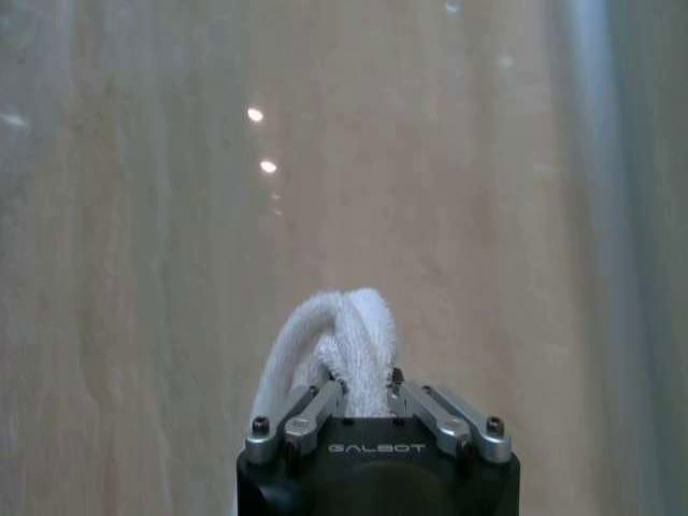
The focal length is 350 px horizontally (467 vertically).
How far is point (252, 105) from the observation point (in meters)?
0.27

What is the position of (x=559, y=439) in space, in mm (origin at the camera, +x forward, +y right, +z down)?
(267, 164, 101)

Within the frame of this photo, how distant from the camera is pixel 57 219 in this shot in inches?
10.03

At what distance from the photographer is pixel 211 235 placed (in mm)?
262

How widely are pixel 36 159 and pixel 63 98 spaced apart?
40 millimetres

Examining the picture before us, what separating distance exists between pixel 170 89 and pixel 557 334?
0.34 m

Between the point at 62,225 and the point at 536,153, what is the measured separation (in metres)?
0.37

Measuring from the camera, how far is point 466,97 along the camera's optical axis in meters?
0.29

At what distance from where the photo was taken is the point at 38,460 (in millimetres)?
238

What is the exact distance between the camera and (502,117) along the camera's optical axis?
29.1 centimetres

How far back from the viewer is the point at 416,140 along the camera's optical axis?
28.3 centimetres

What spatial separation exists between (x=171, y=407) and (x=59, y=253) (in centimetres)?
11.8

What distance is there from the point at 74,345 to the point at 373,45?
28.4 centimetres

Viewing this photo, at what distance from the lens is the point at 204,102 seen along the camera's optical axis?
0.27m

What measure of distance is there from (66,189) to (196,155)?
96 mm

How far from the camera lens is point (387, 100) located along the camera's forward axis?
28.4 centimetres

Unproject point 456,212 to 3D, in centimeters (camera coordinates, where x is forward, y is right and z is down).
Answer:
(28.1, 8.8, -3.1)

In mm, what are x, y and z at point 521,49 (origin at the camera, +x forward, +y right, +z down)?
(297, 150, -138)
